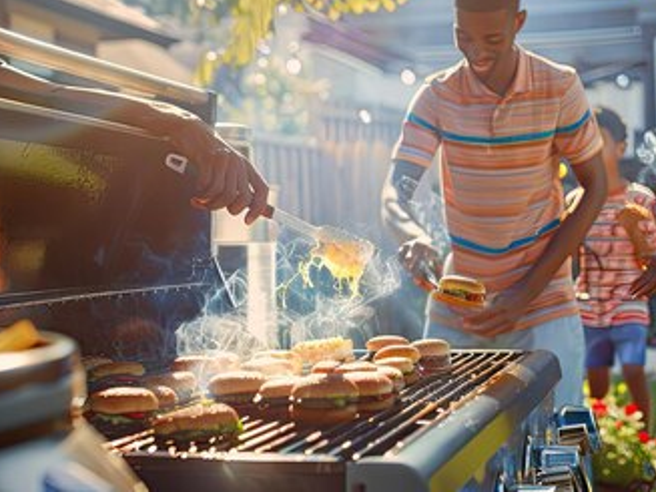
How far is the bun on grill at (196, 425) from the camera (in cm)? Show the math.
Opposite edges: (152, 424), (241, 422)
Real size ≈ 15.3 cm
Size in the image = √((241 - 152)² + (424 - 422)²) = 89 px
Focal length ≈ 1100 px
Depth = focal length · real size / size in the image = 1100 · 15.3 / 89 = 189.1 cm
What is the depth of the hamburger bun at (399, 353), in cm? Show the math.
Opposite edges: (373, 355), (420, 356)
Real size ≈ 12.5 cm
Size in the image = √((420 - 373)² + (356 - 355)²) = 47 px
Depth = focal length · real size / size in the image = 1100 · 12.5 / 47 = 292.6 cm
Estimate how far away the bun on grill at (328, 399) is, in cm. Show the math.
Opposite edges: (289, 399), (359, 399)
Real size ≈ 14.0 cm
Size in the image = 359 - 289 = 70 px
Depth = focal length · real size / size in the image = 1100 · 14.0 / 70 = 220.0 cm
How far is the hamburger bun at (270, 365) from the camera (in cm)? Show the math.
Opposite edges: (240, 366), (299, 366)
Real size ≈ 14.2 cm
Size in the image = 299 - 240 = 59 px
Depth = focal length · real size / size in the image = 1100 · 14.2 / 59 = 264.7 cm
